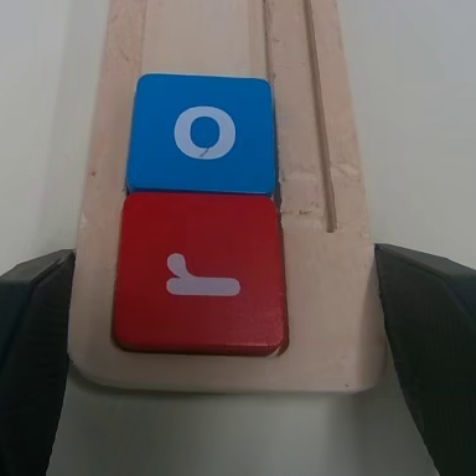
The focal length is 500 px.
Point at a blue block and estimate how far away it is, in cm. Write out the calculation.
Position in the image: (203, 129)
Edge pixels: (131, 132), (274, 136)
Size in the image = √((274 - 131)² + (136 - 132)²) = 143 px
True size ≈ 2.9 cm
Depth = focal length × true size / size in the image = 500 × 2.9 / 143 = 10.1 cm
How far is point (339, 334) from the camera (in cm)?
9.1
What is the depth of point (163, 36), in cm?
12.4
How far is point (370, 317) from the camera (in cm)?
9.3
